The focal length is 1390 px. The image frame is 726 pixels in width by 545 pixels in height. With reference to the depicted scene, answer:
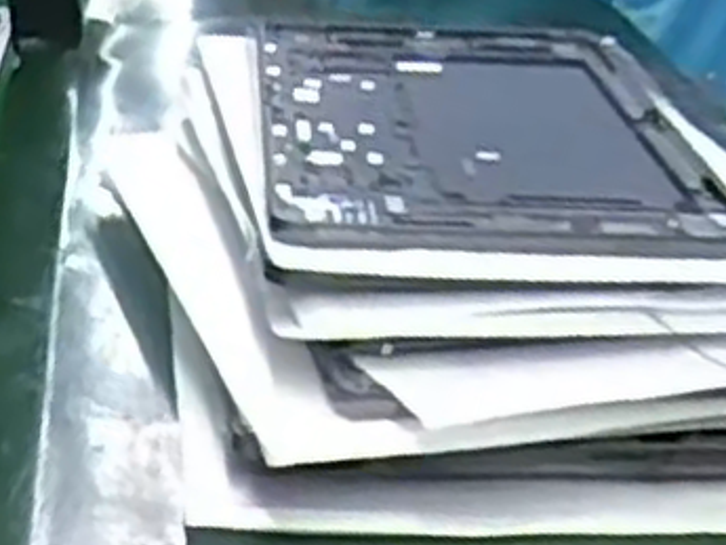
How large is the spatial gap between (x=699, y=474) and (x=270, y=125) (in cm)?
21.8

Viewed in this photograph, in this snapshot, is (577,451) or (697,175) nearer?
(577,451)

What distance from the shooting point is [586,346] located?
463mm

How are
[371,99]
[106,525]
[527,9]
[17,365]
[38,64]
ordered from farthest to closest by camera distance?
[527,9] → [38,64] → [371,99] → [17,365] → [106,525]

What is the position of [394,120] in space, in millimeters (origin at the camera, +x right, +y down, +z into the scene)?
(12, -62, 578)

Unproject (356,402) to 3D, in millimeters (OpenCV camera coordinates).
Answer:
(-2, 41, 438)

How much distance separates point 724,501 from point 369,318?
12.4 centimetres

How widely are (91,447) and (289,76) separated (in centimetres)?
22.5

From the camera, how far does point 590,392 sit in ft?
1.522

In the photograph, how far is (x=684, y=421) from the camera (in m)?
0.459

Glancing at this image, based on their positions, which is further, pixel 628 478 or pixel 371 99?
pixel 371 99

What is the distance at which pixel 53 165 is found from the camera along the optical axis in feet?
2.280

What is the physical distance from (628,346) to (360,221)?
96mm

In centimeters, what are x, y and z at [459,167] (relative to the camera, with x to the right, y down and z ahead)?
(3.6, -4.0, 54.1)

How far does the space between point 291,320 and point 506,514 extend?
0.295ft

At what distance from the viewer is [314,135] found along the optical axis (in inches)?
21.99

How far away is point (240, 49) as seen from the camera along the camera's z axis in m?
0.653

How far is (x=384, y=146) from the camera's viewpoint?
0.554 meters

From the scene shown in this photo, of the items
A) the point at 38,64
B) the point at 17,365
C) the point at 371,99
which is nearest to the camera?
the point at 17,365

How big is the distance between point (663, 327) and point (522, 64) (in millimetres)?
231

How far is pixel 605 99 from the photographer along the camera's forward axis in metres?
0.614

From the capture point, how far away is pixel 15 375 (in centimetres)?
49.9

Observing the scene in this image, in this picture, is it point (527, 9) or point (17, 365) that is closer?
point (17, 365)
